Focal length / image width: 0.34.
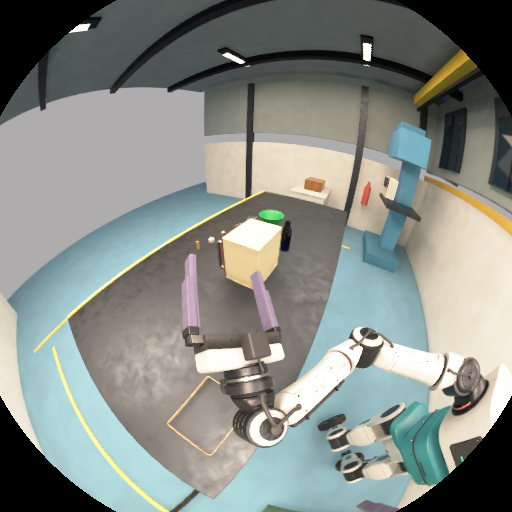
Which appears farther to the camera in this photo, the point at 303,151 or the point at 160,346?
the point at 303,151

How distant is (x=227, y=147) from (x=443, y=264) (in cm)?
495.0

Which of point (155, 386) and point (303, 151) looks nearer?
point (155, 386)

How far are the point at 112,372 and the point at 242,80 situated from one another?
5.005 metres

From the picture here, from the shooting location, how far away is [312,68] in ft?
5.794

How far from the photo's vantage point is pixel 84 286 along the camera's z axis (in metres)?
1.707

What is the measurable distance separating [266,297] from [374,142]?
3638mm

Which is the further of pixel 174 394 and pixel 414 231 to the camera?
pixel 414 231

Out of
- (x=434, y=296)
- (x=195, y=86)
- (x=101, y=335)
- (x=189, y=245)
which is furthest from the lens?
(x=195, y=86)

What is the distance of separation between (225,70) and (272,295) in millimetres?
3841

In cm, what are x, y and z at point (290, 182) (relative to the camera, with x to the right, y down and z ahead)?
(76.2, -162.4, 360.2)

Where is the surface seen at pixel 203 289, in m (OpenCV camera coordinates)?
(-0.238, 0.152, 0.764)

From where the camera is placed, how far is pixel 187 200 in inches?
172.57

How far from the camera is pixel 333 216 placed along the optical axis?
4.970 feet

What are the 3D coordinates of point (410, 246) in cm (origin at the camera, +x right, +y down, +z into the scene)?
(311.6, -19.2, 257.7)

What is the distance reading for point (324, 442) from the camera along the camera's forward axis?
2.215ft

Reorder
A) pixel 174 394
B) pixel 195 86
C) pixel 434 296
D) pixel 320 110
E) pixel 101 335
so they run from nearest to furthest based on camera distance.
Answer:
1. pixel 174 394
2. pixel 101 335
3. pixel 434 296
4. pixel 320 110
5. pixel 195 86

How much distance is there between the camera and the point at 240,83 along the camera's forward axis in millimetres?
2670

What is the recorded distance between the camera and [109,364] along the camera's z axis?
405 millimetres

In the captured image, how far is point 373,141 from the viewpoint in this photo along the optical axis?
225.1cm

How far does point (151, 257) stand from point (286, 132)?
11.637 ft

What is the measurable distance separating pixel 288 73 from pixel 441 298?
15.275ft

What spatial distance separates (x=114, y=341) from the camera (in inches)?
19.17
